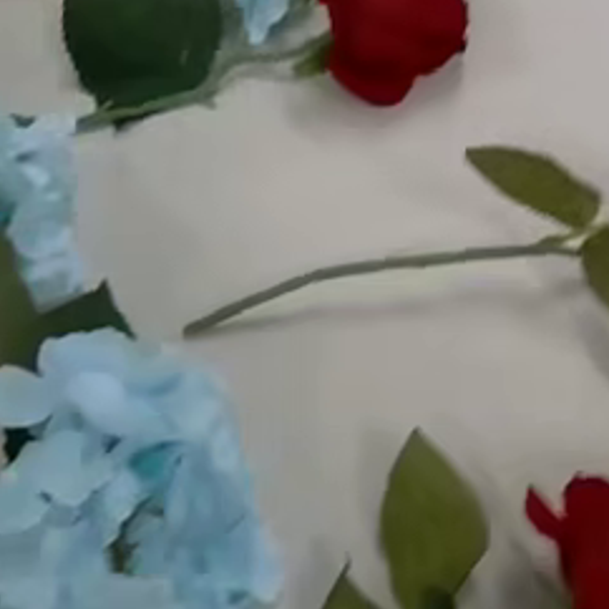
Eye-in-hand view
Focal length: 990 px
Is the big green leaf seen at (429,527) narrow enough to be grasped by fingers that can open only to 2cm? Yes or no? No
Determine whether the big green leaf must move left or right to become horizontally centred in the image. Left
